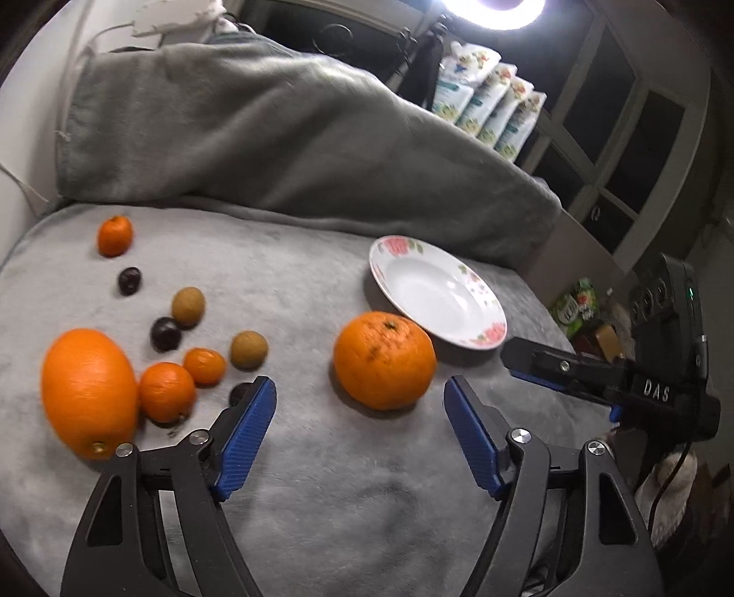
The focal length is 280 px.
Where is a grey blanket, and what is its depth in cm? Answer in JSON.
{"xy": [261, 129], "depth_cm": 24.4}
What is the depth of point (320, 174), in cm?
31.3
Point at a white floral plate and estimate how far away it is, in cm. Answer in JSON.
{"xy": [424, 280], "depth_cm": 34.4}
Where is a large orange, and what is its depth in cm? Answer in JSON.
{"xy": [383, 355], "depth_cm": 17.2}
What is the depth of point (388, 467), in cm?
16.1
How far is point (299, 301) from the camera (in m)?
0.247
